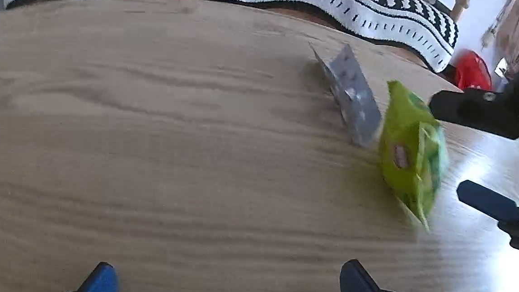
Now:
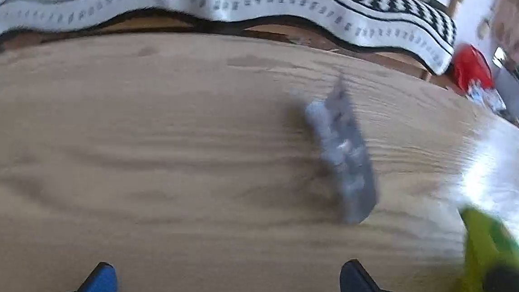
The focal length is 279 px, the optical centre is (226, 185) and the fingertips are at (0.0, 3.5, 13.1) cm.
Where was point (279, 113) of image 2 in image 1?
[293, 71]
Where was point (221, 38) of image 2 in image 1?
[244, 8]
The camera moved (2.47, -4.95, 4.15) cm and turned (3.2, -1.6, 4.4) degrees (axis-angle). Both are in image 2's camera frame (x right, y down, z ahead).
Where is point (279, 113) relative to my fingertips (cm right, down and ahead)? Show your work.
Same point in image 1: (293, 71)
Lens distortion: too large to triangulate
Depth ≈ 19.9 cm
Right of the camera ≈ 4.0 cm
Down from the camera ≈ -5.4 cm
From the fingertips = (right, down, depth) - fingertips = (4.0, -5.4, 19.9) - (0.0, 3.5, 13.1) = (4.0, -8.9, 6.8) cm
Would closing now pinch that exact spot? no
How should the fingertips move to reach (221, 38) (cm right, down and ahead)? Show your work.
Same point in image 1: (244, 8)
Lens distortion: too large to triangulate
Depth ≈ 26.7 cm
Right of the camera ≈ -0.5 cm
Down from the camera ≈ -15.6 cm
From the fingertips = (right, down, depth) - fingertips = (-0.5, -15.6, 26.7) - (0.0, 3.5, 13.1) = (-0.5, -19.1, 13.6) cm
Would closing now pinch that exact spot? no
